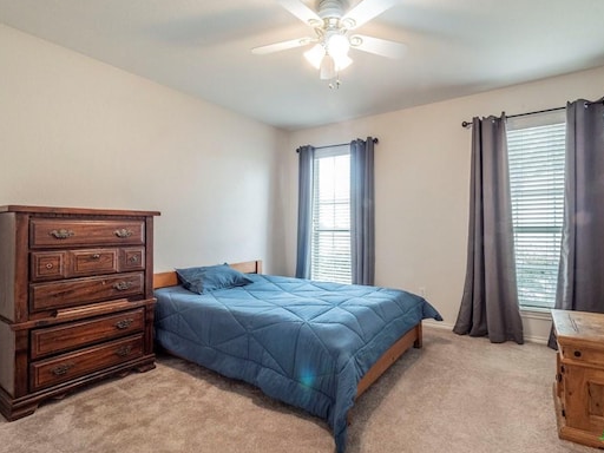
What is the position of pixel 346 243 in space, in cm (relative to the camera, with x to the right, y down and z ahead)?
(60, 23, 434)

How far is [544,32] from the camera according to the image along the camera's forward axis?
7.48 feet

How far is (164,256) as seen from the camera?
334cm

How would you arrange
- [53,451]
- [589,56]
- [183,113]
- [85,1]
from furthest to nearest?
1. [183,113]
2. [589,56]
3. [85,1]
4. [53,451]

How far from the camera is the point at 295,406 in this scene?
195cm

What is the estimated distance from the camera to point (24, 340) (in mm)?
2059

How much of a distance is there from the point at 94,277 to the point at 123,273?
0.19m

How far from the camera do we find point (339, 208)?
4.41 metres

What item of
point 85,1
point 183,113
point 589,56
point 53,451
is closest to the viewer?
point 53,451

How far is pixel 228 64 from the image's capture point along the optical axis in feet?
9.46

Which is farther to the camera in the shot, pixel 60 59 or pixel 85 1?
pixel 60 59

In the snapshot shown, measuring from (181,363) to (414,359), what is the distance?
1955 millimetres

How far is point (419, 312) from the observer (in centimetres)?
283

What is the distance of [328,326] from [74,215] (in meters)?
1.84

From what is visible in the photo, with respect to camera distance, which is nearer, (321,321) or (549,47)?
(321,321)

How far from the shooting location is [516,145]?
3.19m

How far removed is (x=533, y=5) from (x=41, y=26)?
132 inches

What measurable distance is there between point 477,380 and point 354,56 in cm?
270

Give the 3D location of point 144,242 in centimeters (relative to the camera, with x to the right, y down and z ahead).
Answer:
(-124, 13, 266)

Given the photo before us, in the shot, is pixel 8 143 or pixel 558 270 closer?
pixel 8 143

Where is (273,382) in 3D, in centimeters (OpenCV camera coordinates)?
(-17, 95, 199)

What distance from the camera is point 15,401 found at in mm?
2007

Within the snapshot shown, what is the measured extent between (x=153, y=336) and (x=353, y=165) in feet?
9.46
